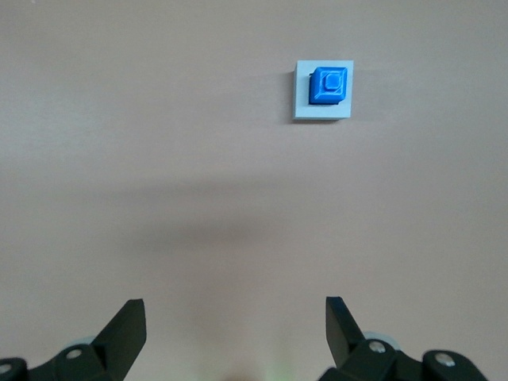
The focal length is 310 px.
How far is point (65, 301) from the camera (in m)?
0.666
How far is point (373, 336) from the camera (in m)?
0.644
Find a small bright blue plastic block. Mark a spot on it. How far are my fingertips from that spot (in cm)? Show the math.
Where the fingertips would meet: pixel (238, 296), depth ≈ 15.5 cm
Small bright blue plastic block: pixel (329, 81), depth ≈ 44.0 cm
Ahead = object depth - fingertip depth = 44.0 - 15.5 = 28.5 cm
Right of the fingertips ≈ 11.3 cm
Down from the fingertips ≈ -21.2 cm
Distance = √(ahead² + right² + down²) = √(28.5² + 11.3² + (-21.2)²) = 37.3 cm
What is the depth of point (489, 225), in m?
0.600
